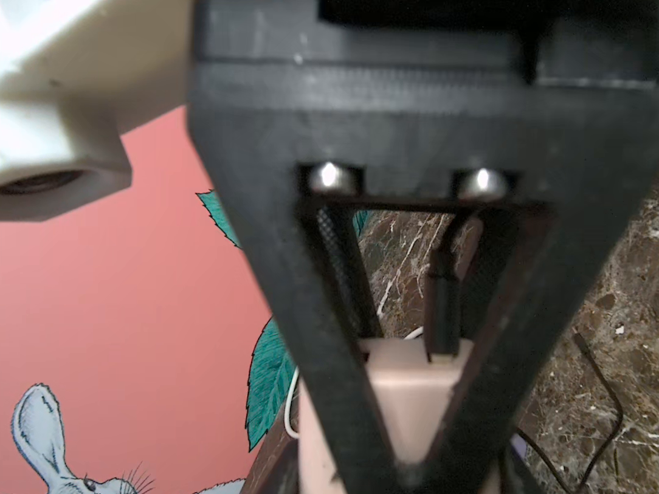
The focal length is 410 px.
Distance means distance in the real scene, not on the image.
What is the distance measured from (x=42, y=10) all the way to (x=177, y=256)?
1.911 ft

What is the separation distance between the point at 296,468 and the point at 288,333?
3.6 centimetres

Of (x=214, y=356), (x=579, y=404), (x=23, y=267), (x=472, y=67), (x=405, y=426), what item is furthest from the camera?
(x=214, y=356)

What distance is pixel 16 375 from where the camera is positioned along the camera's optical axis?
534 millimetres

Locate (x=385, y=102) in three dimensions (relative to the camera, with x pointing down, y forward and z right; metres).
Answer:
(-0.017, 0.050, 0.007)

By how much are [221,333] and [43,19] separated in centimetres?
60.7

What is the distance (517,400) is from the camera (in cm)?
6.1

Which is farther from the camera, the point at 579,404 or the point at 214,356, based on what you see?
the point at 214,356

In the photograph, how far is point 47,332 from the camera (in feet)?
1.82

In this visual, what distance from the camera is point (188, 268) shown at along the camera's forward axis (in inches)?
25.90

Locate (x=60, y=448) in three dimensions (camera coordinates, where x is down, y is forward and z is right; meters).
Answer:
(0.217, 0.543, -0.301)

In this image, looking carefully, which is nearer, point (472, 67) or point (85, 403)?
point (472, 67)

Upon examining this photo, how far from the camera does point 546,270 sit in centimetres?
5.3

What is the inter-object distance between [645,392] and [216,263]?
58.1 cm

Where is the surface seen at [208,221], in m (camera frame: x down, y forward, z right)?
(-0.039, 0.686, -0.182)

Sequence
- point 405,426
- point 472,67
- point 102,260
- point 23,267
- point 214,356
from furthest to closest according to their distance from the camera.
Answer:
point 214,356
point 102,260
point 23,267
point 405,426
point 472,67

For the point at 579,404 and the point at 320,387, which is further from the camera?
the point at 579,404

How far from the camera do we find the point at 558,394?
1.080ft

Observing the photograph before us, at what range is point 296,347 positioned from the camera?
0.217ft

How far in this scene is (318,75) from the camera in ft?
0.17

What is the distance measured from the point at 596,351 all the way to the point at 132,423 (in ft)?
1.82

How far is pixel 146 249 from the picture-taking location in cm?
63.1

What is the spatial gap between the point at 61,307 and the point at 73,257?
0.06 metres
